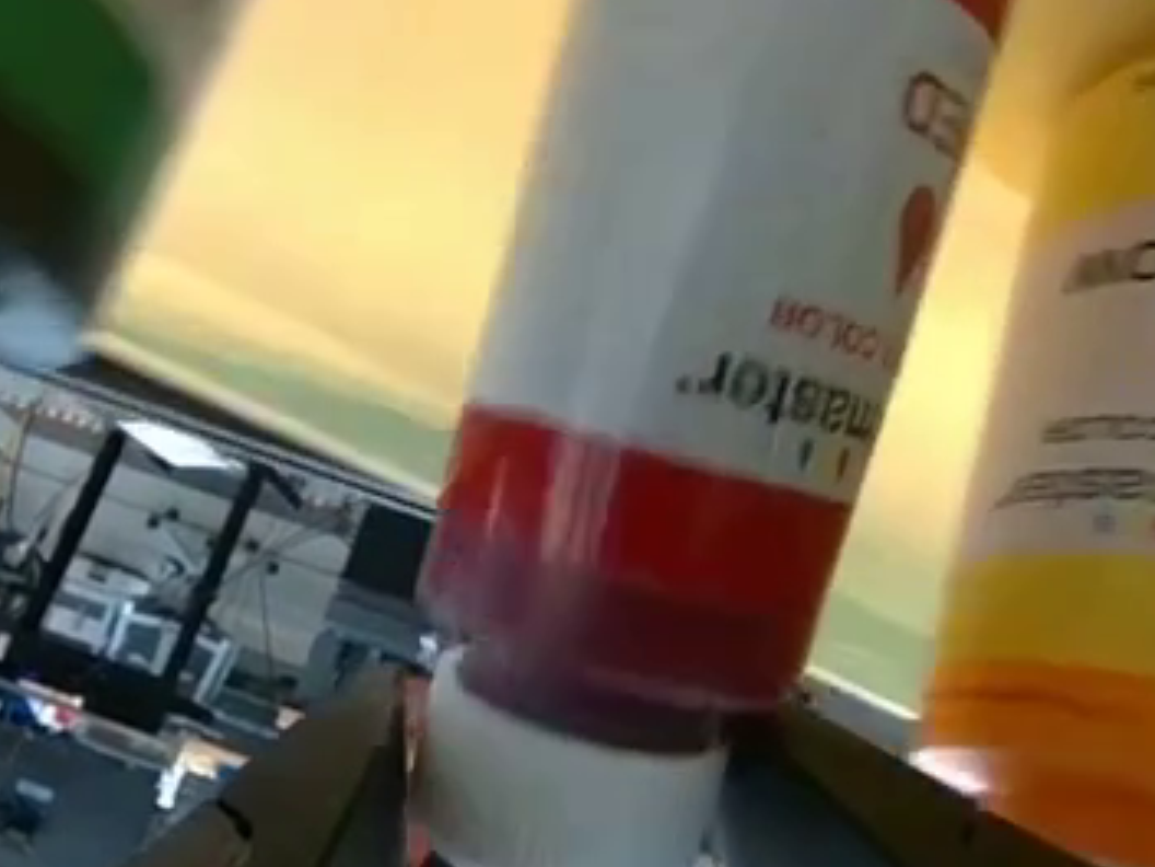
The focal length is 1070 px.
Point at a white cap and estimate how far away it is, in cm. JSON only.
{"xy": [569, 819], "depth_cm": 8.7}
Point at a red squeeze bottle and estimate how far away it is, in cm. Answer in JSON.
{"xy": [772, 67], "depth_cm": 7.6}
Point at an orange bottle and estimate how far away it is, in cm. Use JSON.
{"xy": [1153, 684], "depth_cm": 8.3}
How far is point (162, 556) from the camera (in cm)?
370.7
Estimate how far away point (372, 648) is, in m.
2.703
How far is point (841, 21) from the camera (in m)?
0.076
